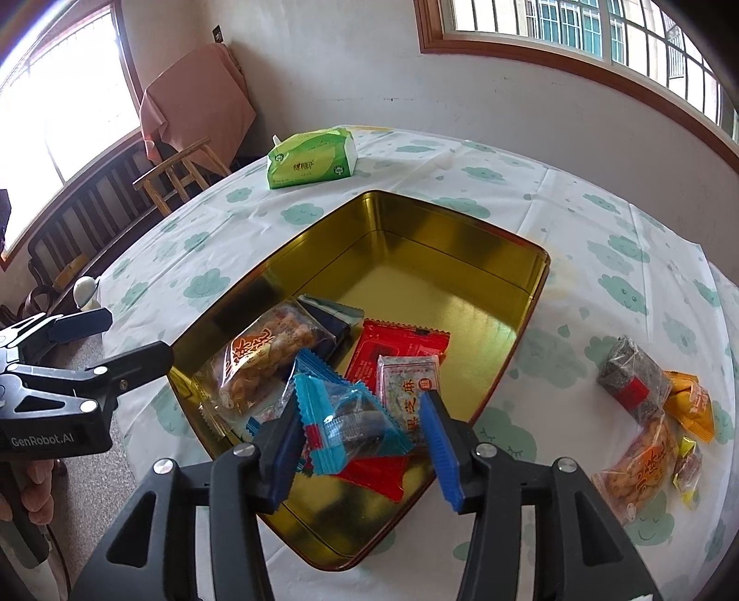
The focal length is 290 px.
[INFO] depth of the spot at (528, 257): 18.6 centimeters
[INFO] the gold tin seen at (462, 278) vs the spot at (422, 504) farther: the gold tin seen at (462, 278)
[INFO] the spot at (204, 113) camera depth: 141.8 centimeters
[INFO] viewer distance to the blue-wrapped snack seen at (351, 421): 10.5 centimeters
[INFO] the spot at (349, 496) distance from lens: 14.1 centimeters
